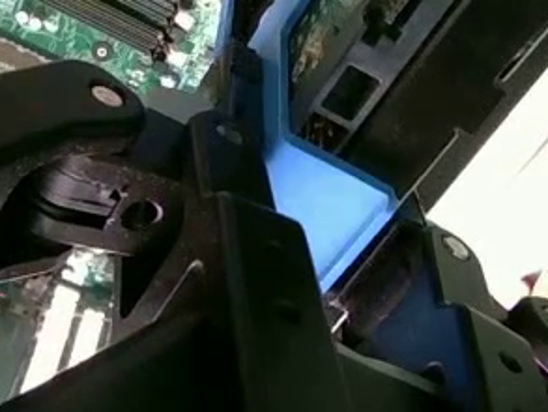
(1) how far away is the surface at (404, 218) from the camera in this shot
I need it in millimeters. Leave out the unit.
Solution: 129
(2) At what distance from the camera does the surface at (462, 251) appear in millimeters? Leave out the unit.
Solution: 126
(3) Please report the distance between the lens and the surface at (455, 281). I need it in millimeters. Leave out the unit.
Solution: 115
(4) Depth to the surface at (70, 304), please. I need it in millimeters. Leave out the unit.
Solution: 481
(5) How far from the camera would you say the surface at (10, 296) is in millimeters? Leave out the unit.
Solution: 452
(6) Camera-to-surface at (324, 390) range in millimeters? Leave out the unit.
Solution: 76
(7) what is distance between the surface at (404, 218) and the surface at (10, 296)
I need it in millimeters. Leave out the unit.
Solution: 376
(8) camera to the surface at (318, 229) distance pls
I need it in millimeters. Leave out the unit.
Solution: 134
